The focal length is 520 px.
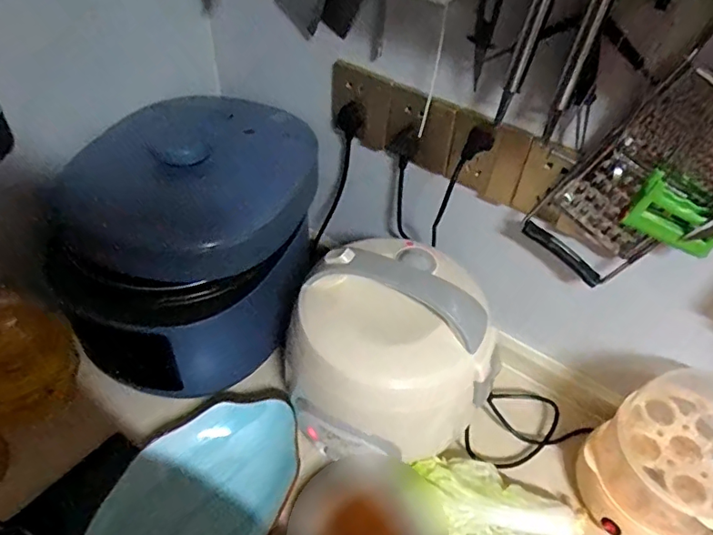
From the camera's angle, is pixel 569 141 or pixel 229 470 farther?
pixel 229 470

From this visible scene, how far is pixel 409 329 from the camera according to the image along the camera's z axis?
512 mm

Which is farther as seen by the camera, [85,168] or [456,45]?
[85,168]

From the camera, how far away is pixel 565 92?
0.45 metres

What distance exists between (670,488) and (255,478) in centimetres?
44.0

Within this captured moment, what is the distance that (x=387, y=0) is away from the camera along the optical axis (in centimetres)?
53.1

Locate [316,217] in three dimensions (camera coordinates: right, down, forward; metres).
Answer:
(-0.062, -0.076, 0.793)

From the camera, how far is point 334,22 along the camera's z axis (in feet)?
1.97

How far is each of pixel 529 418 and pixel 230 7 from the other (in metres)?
0.68

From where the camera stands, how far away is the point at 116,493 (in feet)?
1.79

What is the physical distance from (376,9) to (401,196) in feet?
0.71

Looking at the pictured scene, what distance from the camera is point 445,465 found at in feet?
1.92

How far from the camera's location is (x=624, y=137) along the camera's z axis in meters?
0.47

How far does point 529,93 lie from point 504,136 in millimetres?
57

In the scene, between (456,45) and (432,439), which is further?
(432,439)

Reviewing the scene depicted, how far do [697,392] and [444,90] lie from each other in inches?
15.59

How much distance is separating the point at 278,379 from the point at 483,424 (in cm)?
27.4

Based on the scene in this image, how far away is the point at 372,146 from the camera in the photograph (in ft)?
2.17

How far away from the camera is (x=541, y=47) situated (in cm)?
45.5

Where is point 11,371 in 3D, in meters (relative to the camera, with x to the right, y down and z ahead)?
(-0.400, 0.121, 0.601)

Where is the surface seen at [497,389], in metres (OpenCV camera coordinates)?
(0.184, 0.160, 0.675)

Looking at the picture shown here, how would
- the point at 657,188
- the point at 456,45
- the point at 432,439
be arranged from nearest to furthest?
1. the point at 657,188
2. the point at 456,45
3. the point at 432,439

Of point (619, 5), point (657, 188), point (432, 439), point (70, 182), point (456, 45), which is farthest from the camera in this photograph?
point (70, 182)
